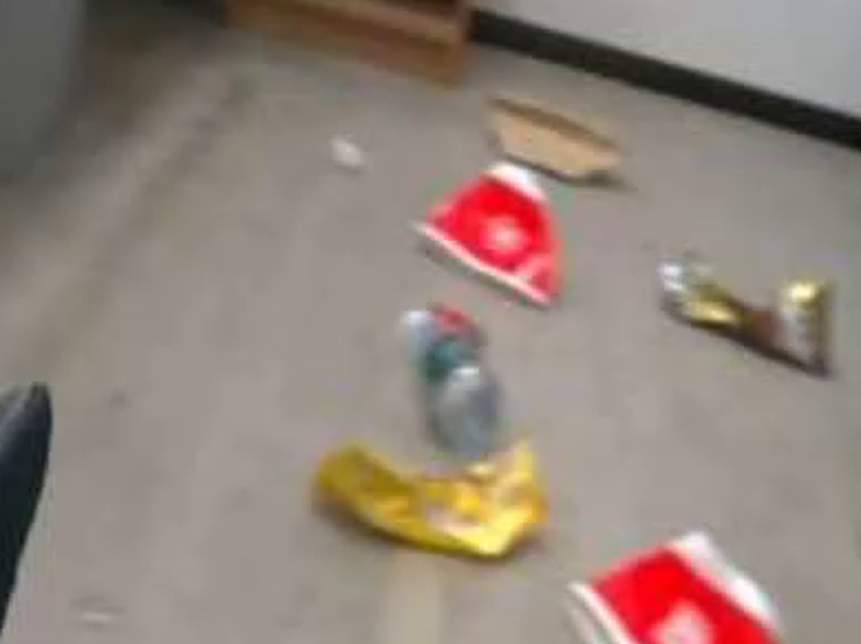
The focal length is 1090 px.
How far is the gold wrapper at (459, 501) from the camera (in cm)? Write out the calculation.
Physical span ≈ 16.2 cm
Edges: (332, 505), (542, 499)
Span in the image = sqrt((542 - 332)^2 + (505 - 499)^2) = 210 px
Distance from the camera = focal length * physical span / span in the image = 1090 * 16.2 / 210 = 84.1 cm
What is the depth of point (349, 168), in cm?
137.7
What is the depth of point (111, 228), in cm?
110.3
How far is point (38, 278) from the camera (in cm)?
99.8
